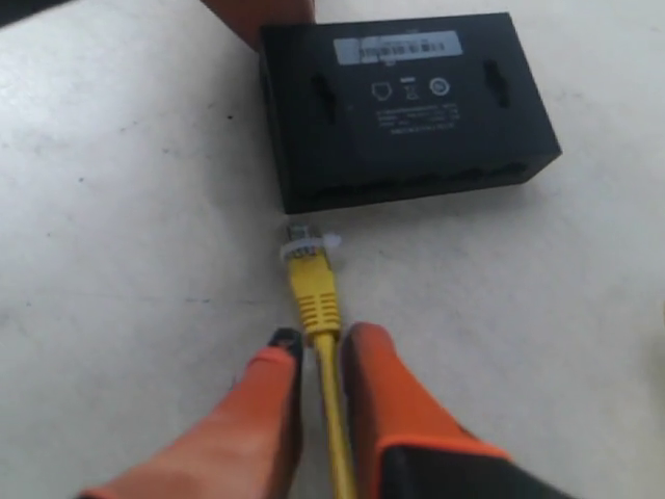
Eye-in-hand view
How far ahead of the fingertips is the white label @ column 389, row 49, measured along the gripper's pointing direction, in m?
0.064 metres
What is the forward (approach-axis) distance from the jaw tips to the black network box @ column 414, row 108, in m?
0.051 metres
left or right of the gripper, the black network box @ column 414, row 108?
Right
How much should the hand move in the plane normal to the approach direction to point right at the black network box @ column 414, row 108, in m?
0.025 metres right / 0.052 metres up
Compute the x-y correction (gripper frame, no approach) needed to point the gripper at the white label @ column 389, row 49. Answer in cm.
1.9 centimetres right / 6.8 centimetres up
